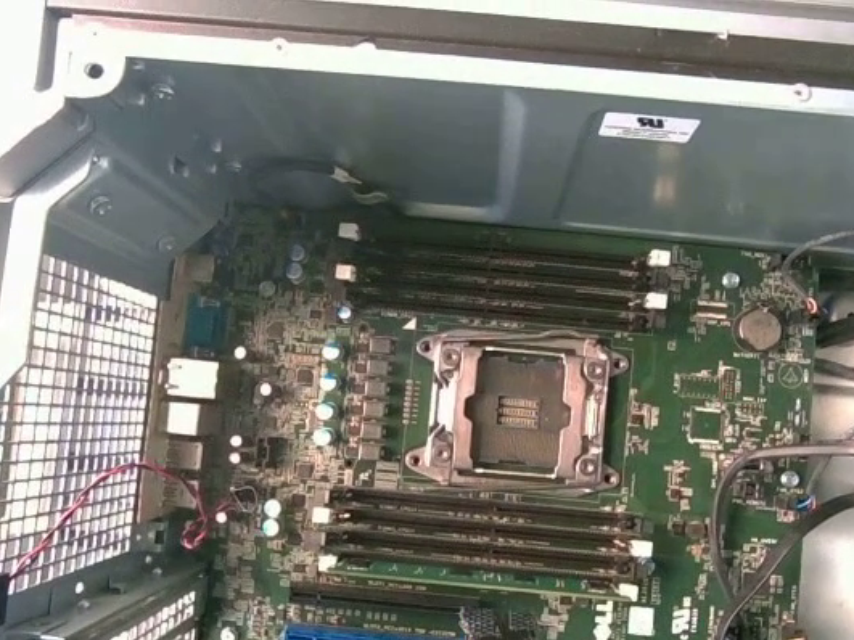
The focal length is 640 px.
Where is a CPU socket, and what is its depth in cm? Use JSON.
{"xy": [517, 407], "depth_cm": 30.7}
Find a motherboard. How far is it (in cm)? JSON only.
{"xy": [481, 423], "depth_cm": 30.6}
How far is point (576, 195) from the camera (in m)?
0.270
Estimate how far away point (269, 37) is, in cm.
16.8
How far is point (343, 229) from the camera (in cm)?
30.0
